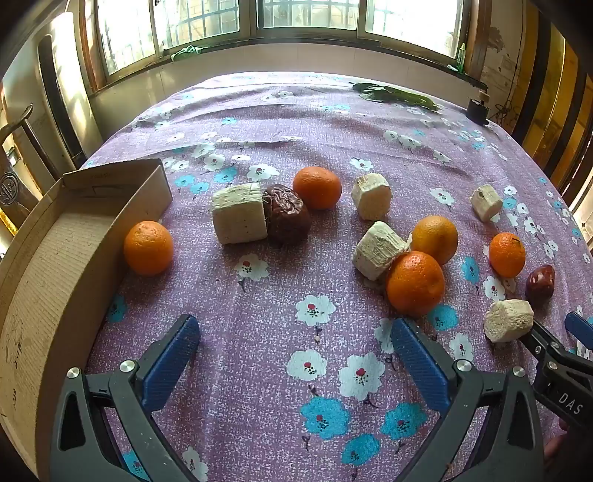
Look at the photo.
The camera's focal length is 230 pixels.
Confirm or deny: the date is wider than 5 centimeters. Write 1 for yes and 0 for no. 0
So how long's the date? Tell me briefly. 3.9 centimeters, roughly.
What is the depth value of the date? Tell me briefly. Approximately 12.9 centimeters.
how far is it the purple flowered cloth @ [282, 292] to the pale chunk @ [239, 213]
Tell me briefly. Straight line: 5.0 centimeters.
